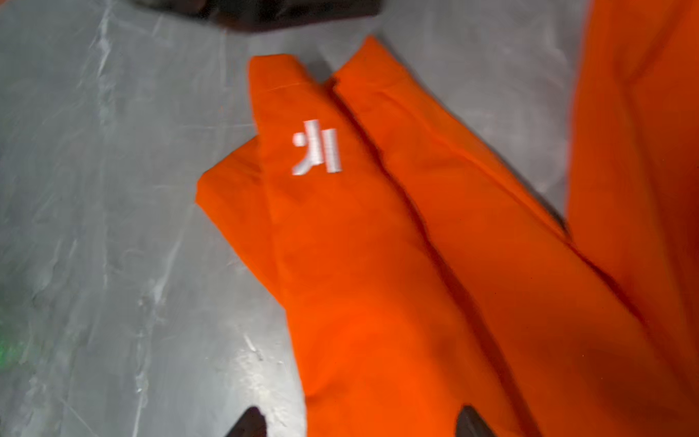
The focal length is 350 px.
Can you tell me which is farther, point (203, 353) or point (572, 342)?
point (203, 353)

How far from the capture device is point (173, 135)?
0.826 feet

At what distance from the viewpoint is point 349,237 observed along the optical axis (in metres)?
0.19

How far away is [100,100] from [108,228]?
0.316ft

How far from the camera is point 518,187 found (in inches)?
7.53

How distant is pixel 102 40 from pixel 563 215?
35.5 cm

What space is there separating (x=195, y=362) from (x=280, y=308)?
2.48 inches

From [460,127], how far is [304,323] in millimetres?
141

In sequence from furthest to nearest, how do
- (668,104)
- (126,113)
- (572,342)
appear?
(126,113), (668,104), (572,342)

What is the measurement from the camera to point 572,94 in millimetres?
210

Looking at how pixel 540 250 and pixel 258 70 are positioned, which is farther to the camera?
pixel 258 70

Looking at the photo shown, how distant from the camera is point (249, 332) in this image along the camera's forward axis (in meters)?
0.21

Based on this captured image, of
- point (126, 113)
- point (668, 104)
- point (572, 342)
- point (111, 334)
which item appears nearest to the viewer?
point (572, 342)

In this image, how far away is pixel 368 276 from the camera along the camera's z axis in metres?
0.19

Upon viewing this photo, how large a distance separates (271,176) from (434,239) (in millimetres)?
101

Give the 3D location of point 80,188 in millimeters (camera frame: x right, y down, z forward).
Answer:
(-196, -20, 256)

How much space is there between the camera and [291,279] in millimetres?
194

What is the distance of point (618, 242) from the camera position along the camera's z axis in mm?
168

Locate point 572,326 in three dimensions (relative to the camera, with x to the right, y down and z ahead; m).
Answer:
(0.113, 0.051, 0.171)

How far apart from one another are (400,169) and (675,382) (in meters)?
0.16

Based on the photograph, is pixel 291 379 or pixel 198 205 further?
pixel 198 205

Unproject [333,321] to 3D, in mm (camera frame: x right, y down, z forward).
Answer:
(-8, 52, 187)

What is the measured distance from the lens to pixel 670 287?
0.16 m
